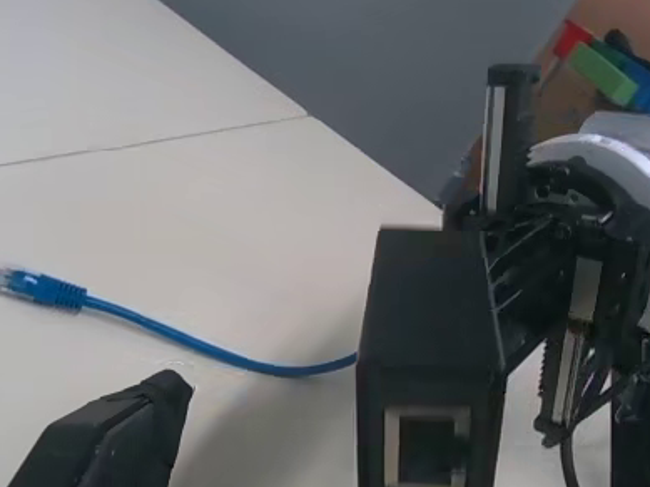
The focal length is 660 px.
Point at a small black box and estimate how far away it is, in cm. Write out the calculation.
Position in the image: (430, 353)
Endpoints: (358, 435), (498, 435)
Size in pixels = 498 - 358 = 140 px
Physical size: about 2.0 cm
Depth = focal length * physical size / size in pixels = 660 * 2.0 / 140 = 9.4 cm
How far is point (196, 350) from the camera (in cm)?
29.6
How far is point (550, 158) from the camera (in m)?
0.20
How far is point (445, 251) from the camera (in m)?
0.12
